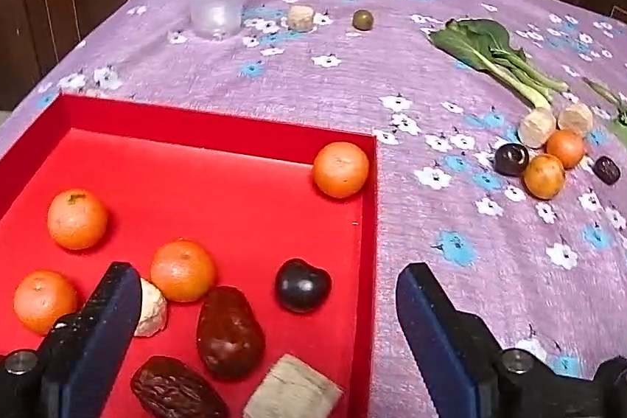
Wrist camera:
If the arm adds an item to the right end of the row formed by the small dark fruit at (301,286) and the brown fruit at (166,386), which one does it go next to, the brown fruit at (166,386) or the small dark fruit at (301,286)?
The small dark fruit.
If you sort the brown fruit at (166,386) and the small dark fruit at (301,286) by negative x ascending, which is at index 0, the small dark fruit at (301,286) or the brown fruit at (166,386)?
The small dark fruit.
